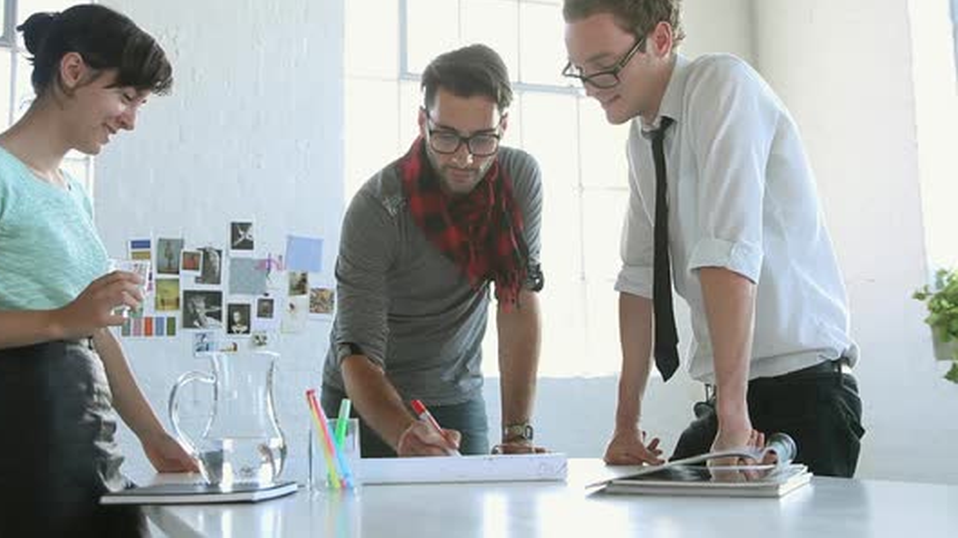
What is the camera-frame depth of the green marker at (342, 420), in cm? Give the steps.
Edge pixels: (346, 398), (338, 447)
Real size parallel to the image plane ≈ 6.6 cm
Apparent size = √((346 - 338)² + (447 - 398)²) = 50 px
Focal length ≈ 1090 px
Depth = focal length · real size / apparent size = 1090 · 6.6 / 50 = 143.9 cm
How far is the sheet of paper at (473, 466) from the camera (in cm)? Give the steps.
Edge pixels: (356, 471), (568, 466)
Real size parallel to the image plane ≈ 28.6 cm
Apparent size = √((568 - 356)² + (471 - 466)²) = 212 px
Depth = focal length · real size / apparent size = 1090 · 28.6 / 212 = 147.0 cm
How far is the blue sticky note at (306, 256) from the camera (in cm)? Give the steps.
Edge pixels: (285, 254), (323, 254)
Real size parallel to the image plane ≈ 14.7 cm
Apparent size = 323 - 285 = 38 px
Depth = focal length · real size / apparent size = 1090 · 14.7 / 38 = 421.7 cm
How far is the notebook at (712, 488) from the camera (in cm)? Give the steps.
Edge pixels: (591, 488), (808, 482)
Real size parallel to the image plane ≈ 23.9 cm
Apparent size = √((808 - 591)² + (488 - 482)²) = 217 px
Depth = focal length · real size / apparent size = 1090 · 23.9 / 217 = 120.1 cm
